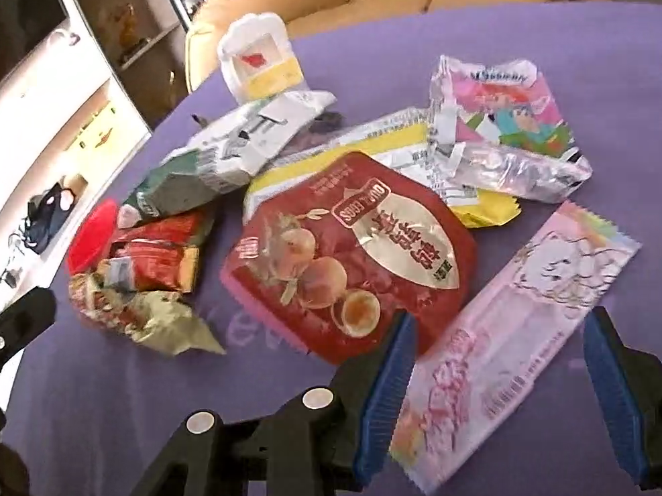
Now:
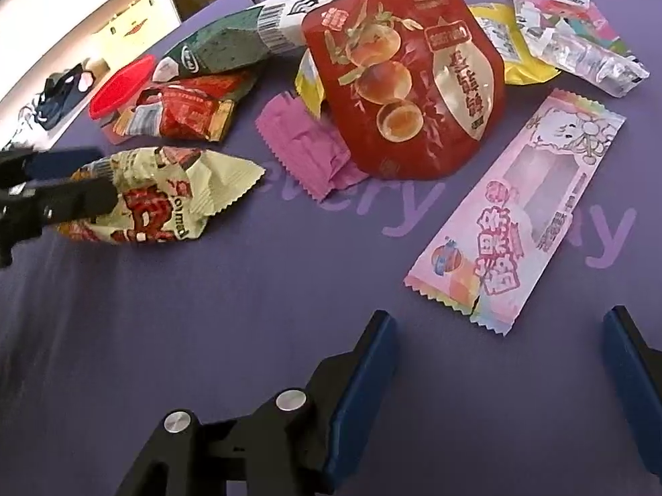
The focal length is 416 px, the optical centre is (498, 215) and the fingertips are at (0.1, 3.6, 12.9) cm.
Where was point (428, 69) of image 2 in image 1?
[356, 246]
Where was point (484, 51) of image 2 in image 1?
[411, 195]
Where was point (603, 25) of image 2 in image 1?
[547, 104]
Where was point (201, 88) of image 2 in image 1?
[164, 235]
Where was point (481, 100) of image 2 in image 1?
[432, 246]
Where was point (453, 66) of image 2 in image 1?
[382, 228]
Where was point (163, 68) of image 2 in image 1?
[125, 215]
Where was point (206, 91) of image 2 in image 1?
[169, 239]
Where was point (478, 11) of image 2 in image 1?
[397, 141]
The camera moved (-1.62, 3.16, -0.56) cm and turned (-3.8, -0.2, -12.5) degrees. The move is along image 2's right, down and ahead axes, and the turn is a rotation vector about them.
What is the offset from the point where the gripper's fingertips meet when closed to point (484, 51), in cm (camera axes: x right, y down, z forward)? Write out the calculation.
Match in image 1: (411, 195)
Lens distortion: too large to triangulate
Estimated depth ~ 15.8 cm
Right of the camera ~ -0.6 cm
Down from the camera ~ -6.6 cm
Offset = (right, down, depth) - fingertips = (-0.6, -6.6, 15.8) - (0.1, 3.6, 12.9) = (-0.7, -10.2, 2.9) cm
Would the fingertips close on that exact spot? no
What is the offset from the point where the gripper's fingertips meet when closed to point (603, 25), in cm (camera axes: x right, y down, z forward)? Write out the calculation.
Match in image 1: (547, 104)
Lens distortion: too large to triangulate
Estimated depth ~ 21.4 cm
Right of the camera ~ 6.0 cm
Down from the camera ~ -10.9 cm
Offset = (right, down, depth) - fingertips = (6.0, -10.9, 21.4) - (0.1, 3.6, 12.9) = (5.9, -14.5, 8.5) cm
Would the fingertips close on that exact spot? no
